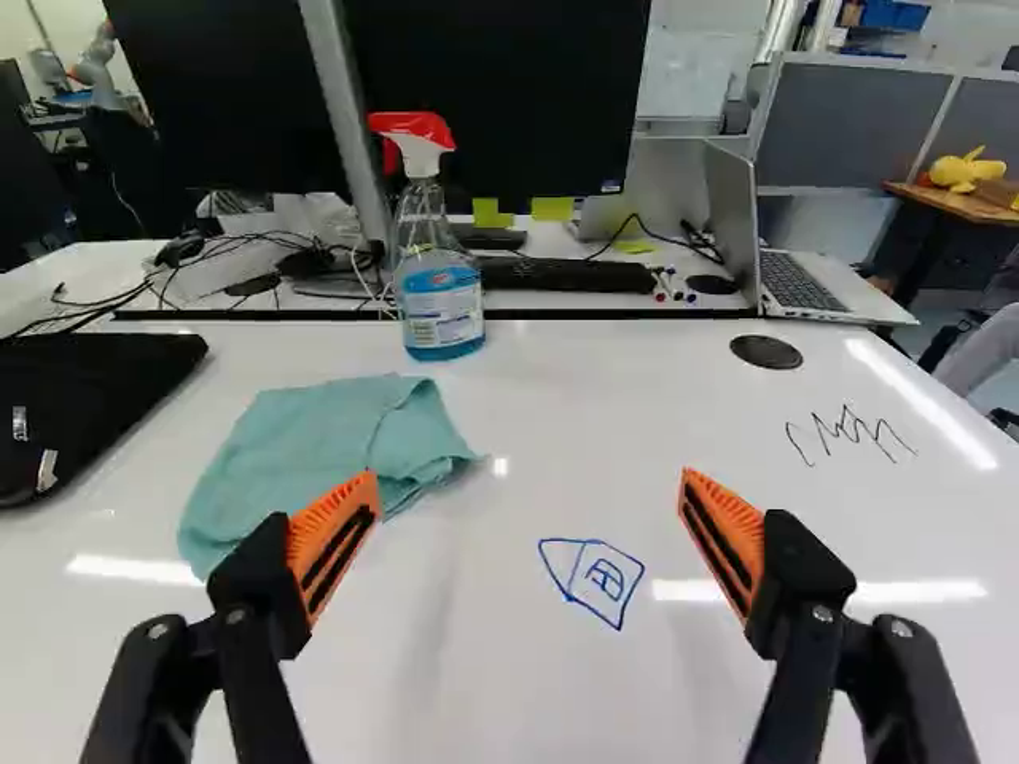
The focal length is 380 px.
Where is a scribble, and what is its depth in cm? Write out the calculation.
Position in the image: (596, 576)
Endpoints: (539, 546), (629, 596)
Size in pixels = √((629 - 539)² + (596 - 546)²) = 103 px
True size ≈ 7.3 cm
Distance from the camera = focal length × true size / size in pixels = 380 × 7.3 / 103 = 26.9 cm
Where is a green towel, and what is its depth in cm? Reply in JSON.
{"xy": [298, 441], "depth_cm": 35.1}
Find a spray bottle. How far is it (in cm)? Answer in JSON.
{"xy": [437, 279], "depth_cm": 44.4}
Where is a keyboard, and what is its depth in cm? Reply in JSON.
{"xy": [790, 285], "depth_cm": 64.5}
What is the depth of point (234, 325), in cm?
57.5
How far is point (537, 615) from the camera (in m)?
0.25
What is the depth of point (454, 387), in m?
0.46
